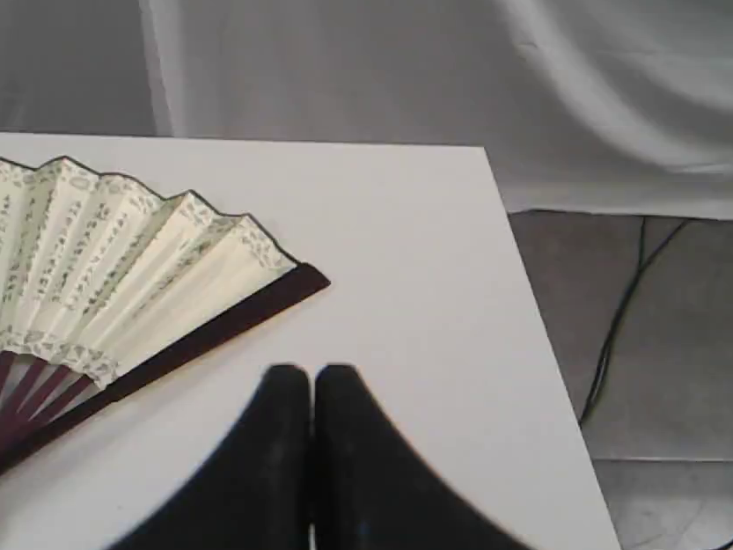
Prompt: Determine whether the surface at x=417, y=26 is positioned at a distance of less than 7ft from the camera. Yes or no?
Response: yes

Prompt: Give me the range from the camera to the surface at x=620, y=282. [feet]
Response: 5.9ft

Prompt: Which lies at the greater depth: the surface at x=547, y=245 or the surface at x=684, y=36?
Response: the surface at x=547, y=245

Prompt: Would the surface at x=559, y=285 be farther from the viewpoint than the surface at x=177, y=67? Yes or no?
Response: yes

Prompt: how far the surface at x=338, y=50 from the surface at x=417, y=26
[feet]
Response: 0.5ft

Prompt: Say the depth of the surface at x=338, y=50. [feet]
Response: 4.8ft

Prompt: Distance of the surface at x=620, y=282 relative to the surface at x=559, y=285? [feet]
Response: 0.5ft

